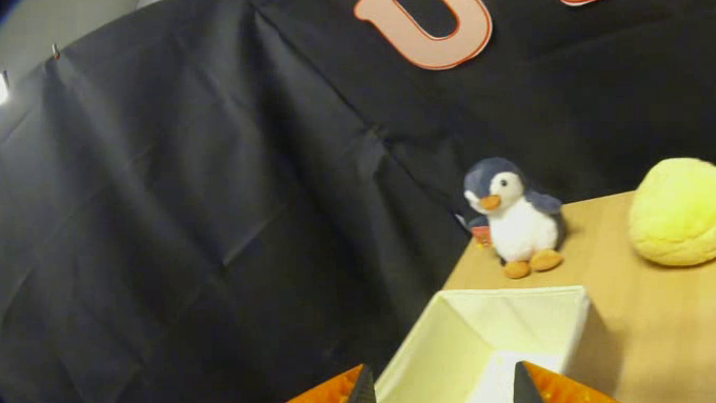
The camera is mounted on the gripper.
I'm trying to tell which is farther from the camera, the round yellow plush seen at (687, 209) or the plush penguin seen at (518, 217).

The plush penguin

For my depth test, please say which of the surface at (655, 268) and the surface at (512, 75) is the farther object.

The surface at (512, 75)

The cream fabric storage box seen at (541, 314) is how far from the camera?

30.4 centimeters

Which object has the greater depth, the surface at (240, 176) or the surface at (595, 337)?

The surface at (240, 176)

From the cream fabric storage box seen at (541, 314), how far is the plush penguin seen at (518, 217)?

25.2 centimeters

Between the surface at (512, 75) and the round yellow plush seen at (687, 209), what's the distance?

47.9 centimeters

The surface at (227, 103) — depth?

98.4 centimeters

Along the viewing direction, how far away is the surface at (440, 147)?

96.9 centimeters

